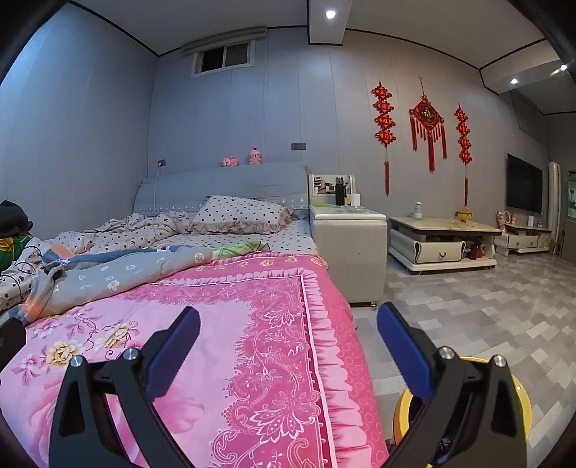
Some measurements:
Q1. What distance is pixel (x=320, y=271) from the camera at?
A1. Maybe 0.68 metres.

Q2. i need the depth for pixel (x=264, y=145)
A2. It's roughly 2.24 metres from the lens.

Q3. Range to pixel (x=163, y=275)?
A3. Roughly 0.69 metres from the viewpoint.

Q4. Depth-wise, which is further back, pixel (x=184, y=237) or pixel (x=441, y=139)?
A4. Farther: pixel (x=441, y=139)

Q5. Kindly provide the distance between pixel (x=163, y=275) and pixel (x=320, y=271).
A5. Roughly 0.54 metres.

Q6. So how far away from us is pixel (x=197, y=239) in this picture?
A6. Pixel (x=197, y=239) sits about 1.47 metres away.

